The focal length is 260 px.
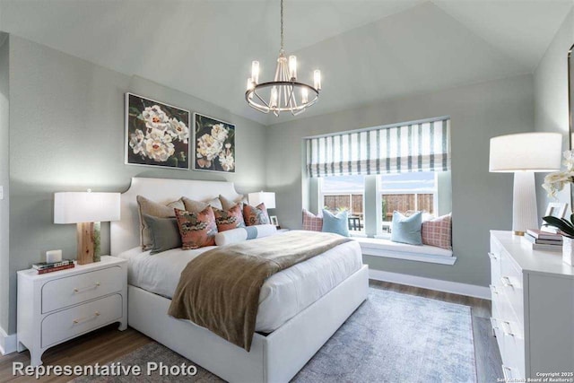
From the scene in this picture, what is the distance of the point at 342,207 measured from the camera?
4.42m

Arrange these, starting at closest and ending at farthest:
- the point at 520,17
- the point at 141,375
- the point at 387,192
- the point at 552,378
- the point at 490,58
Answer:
1. the point at 552,378
2. the point at 141,375
3. the point at 520,17
4. the point at 490,58
5. the point at 387,192

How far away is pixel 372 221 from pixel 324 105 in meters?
1.98

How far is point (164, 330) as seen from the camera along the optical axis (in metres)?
2.06

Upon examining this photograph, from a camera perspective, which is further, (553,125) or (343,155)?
(343,155)

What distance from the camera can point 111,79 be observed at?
274cm

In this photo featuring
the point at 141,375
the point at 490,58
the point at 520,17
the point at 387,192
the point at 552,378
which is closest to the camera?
the point at 552,378

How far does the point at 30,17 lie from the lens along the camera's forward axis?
6.75ft

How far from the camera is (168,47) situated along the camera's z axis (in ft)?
9.42

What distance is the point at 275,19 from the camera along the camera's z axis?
293 cm

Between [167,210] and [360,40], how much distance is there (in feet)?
9.85

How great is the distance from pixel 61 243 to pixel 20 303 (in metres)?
0.52

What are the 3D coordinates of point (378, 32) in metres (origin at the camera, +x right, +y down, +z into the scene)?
(1.07, -1.84, 3.02)

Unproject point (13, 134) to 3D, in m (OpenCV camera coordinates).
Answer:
(-2.21, -0.46, 2.10)

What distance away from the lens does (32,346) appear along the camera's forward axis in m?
1.85

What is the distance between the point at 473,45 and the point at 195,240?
3.55m

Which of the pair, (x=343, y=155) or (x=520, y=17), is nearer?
(x=520, y=17)

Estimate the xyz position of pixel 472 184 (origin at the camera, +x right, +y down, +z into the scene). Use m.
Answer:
(2.23, -0.09, 3.12)

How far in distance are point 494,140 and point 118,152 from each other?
11.6 feet

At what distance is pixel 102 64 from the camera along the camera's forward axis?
2.65 meters

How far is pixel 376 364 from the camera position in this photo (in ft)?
6.19

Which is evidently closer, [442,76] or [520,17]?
[520,17]

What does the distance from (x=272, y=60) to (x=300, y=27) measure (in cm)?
65
